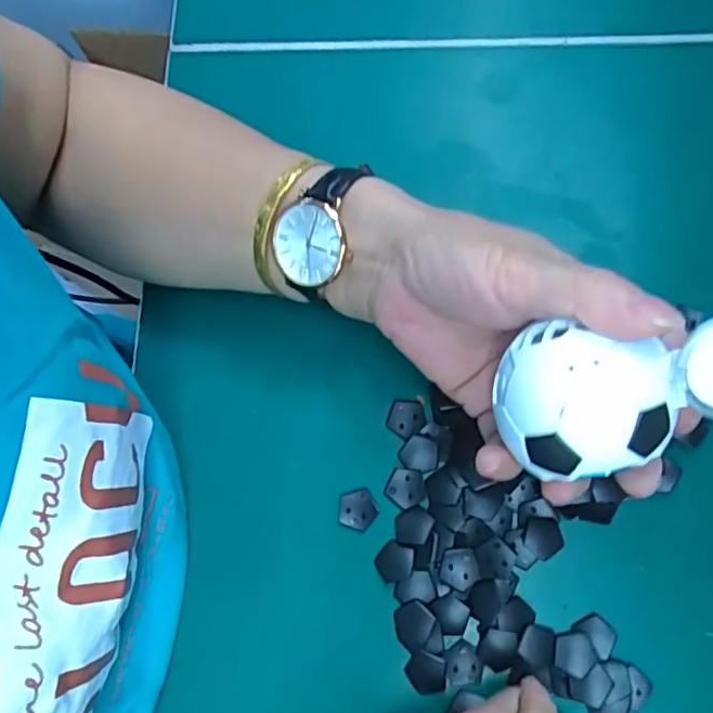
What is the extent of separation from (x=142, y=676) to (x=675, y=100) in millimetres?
402

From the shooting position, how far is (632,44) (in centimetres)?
34.4

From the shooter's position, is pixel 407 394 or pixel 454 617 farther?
pixel 407 394

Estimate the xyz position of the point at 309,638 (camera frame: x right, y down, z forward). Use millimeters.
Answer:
(-21, 131, 279)

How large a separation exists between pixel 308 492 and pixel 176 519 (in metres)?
0.061

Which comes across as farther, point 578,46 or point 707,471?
point 578,46

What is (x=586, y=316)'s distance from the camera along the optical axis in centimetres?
19.6

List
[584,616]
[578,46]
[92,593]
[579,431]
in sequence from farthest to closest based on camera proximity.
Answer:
[578,46] → [584,616] → [92,593] → [579,431]

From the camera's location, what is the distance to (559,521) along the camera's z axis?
0.273 meters

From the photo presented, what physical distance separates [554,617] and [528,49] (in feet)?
0.977

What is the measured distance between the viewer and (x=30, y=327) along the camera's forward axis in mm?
205

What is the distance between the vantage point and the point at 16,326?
20.0cm

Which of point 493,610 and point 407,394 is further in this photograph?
point 407,394

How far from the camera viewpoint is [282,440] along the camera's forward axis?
30.7cm

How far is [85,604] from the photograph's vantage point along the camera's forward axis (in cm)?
22.1

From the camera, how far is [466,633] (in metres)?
0.267

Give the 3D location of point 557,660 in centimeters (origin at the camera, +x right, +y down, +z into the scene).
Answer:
(8.9, 13.4, 25.7)

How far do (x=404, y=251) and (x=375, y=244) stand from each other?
15 millimetres

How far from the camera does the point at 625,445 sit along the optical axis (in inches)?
7.60

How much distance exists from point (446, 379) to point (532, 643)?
0.123m

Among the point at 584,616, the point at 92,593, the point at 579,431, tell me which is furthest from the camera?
the point at 584,616

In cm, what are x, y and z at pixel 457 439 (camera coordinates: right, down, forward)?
(4.9, 4.0, 29.0)

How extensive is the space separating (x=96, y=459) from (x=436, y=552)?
0.146m
